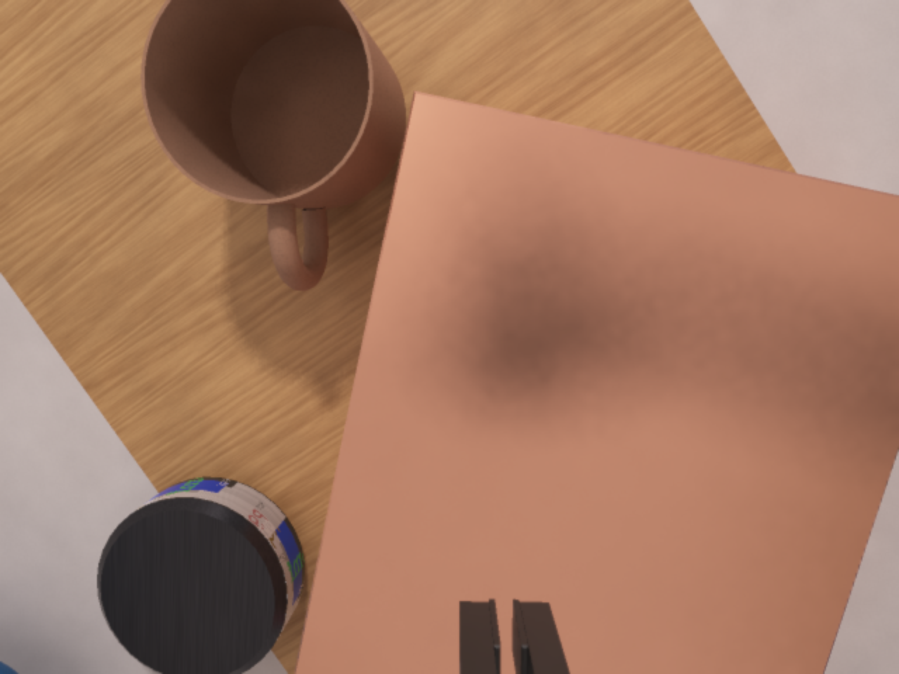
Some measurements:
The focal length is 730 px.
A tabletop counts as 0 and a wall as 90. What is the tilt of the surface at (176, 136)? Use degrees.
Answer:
90
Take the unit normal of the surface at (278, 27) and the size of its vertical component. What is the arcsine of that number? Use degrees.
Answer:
2
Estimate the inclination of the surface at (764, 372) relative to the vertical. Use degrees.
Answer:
90
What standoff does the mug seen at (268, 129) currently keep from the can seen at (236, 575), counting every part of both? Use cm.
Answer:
10.1
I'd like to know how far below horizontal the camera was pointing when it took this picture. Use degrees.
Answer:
80
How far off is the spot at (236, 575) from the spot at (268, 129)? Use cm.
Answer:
18.9
